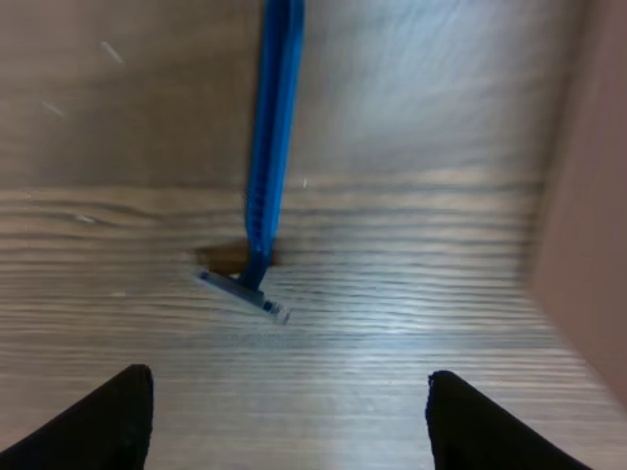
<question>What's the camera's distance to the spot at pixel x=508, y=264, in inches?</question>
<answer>About 6.9in from the camera.</answer>
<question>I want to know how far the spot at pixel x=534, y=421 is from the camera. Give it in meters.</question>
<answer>Around 0.211m.</answer>
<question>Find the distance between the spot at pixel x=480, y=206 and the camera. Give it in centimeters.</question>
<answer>Its depth is about 16.6cm.</answer>
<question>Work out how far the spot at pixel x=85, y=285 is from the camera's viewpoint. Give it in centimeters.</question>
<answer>18.2cm from the camera.</answer>
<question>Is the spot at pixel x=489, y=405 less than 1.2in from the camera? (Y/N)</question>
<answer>N</answer>
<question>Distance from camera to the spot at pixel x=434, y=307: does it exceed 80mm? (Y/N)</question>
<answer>Y</answer>
